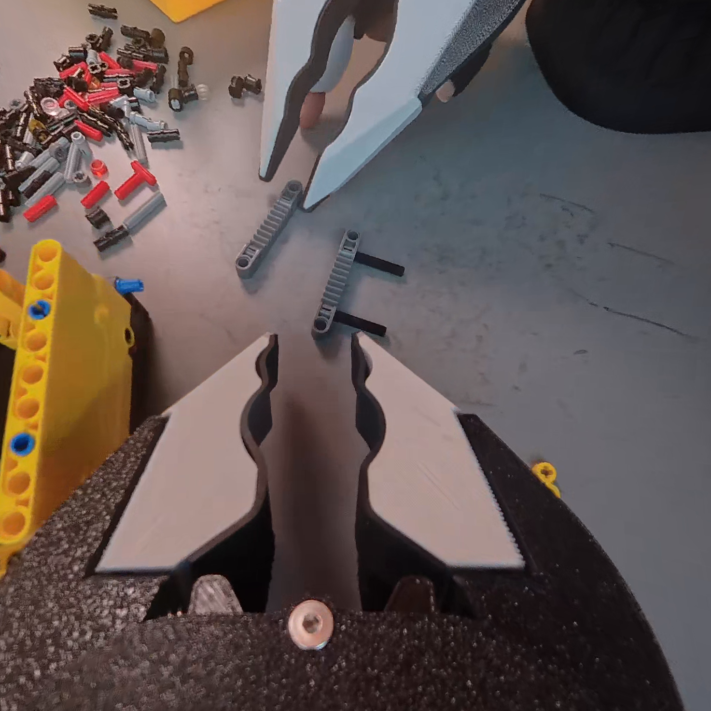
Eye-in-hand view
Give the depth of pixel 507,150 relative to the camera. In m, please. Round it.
Maybe 0.22m.
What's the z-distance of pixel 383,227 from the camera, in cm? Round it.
The camera is 20cm from pixel 383,227.
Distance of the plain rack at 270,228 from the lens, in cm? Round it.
About 18cm.
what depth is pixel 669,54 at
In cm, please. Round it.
23cm.
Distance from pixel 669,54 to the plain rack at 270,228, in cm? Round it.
It comes to 23cm.
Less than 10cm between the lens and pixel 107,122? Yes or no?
No.
